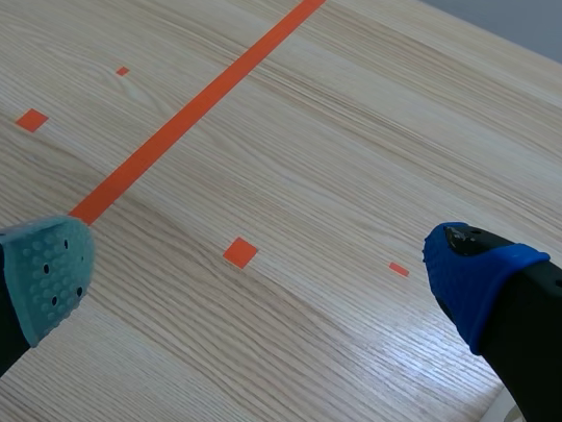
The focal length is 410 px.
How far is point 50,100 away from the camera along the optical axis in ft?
1.19

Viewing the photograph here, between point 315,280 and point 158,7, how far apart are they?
0.34 meters

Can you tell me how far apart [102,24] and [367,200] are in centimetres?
31.9

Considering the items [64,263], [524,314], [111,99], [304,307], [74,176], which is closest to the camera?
[524,314]

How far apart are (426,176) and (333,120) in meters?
0.10

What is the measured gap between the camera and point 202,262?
11.71 inches

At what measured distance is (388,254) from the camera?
312 mm

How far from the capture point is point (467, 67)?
429mm

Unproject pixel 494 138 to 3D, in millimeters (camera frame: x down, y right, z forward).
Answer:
(-69, 204, 380)

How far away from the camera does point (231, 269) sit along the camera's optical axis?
296 mm

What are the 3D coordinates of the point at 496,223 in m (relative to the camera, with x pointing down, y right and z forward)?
(0.010, 0.181, 0.333)

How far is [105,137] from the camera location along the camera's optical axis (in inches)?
13.67

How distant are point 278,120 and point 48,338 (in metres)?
0.25

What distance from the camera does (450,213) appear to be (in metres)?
0.34

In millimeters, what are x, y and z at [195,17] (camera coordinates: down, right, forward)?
(-203, -90, 435)

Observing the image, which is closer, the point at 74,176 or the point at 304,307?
the point at 304,307

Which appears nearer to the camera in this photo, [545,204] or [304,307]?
[304,307]

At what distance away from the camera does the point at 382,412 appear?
0.836 feet

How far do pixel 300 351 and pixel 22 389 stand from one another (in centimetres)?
17.3

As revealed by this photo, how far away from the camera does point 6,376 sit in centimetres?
25.0

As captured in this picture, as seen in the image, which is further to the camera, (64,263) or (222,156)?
(222,156)

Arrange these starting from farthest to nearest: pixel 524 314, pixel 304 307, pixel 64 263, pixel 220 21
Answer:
pixel 220 21 > pixel 304 307 > pixel 64 263 > pixel 524 314

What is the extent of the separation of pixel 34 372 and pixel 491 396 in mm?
297
